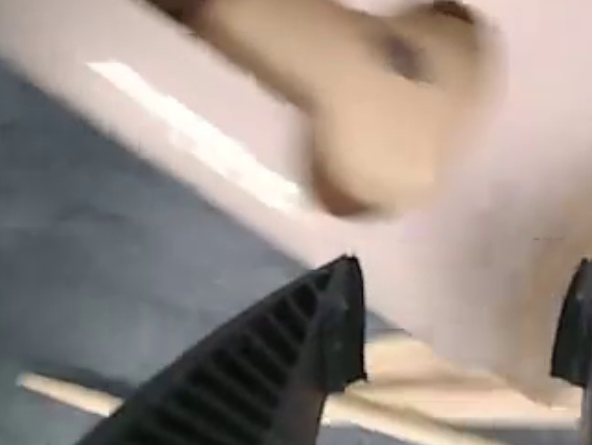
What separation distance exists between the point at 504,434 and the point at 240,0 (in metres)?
0.14

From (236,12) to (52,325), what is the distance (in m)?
0.10

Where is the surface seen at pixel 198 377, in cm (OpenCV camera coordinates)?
(-1.2, 1.9, 10.6)

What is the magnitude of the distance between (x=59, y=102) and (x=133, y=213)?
0.125ft

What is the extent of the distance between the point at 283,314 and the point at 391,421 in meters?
0.14

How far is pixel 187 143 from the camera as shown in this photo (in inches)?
8.48

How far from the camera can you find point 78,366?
0.827 ft

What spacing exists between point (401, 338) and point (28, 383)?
0.10m

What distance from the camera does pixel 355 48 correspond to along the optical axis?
226 mm

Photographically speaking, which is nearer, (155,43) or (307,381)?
(307,381)

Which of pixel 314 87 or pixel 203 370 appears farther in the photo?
pixel 314 87

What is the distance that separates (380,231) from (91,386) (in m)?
0.10

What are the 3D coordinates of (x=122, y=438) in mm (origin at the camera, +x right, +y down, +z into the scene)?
(-18, 23, 95)

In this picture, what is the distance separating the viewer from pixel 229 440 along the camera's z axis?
97mm

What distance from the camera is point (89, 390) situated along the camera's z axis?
25.2 centimetres

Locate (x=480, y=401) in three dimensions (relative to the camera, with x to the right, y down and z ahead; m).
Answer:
(0.053, 0.051, 0.241)

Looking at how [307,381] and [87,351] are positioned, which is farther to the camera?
[87,351]

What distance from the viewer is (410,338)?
24.3cm

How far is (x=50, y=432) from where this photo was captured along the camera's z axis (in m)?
0.25

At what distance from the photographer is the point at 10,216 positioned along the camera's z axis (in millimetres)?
252

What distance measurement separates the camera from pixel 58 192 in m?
0.25
